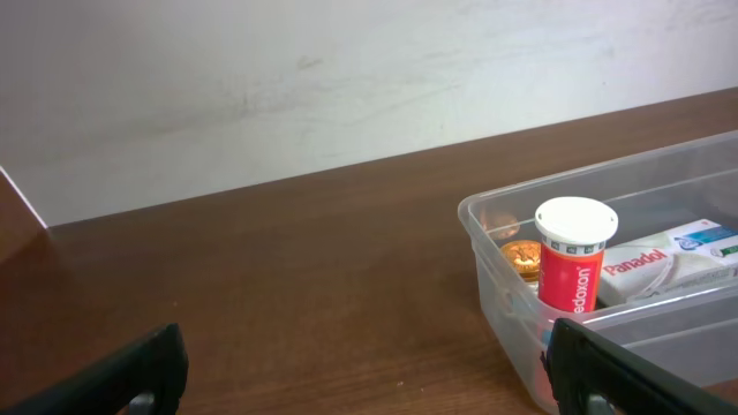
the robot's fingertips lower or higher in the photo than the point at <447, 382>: higher
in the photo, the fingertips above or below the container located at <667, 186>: below
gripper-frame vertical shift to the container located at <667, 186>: down: 4 cm
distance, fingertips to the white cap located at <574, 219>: 13 cm
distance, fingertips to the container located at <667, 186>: 32 cm
